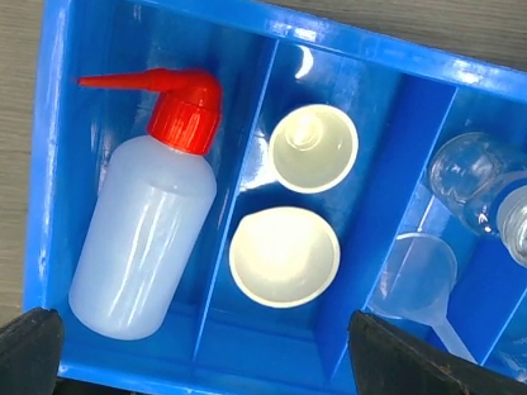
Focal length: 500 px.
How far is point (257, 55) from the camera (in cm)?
26.7
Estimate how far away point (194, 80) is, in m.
0.236
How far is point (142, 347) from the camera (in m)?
0.289
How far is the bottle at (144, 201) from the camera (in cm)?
26.9
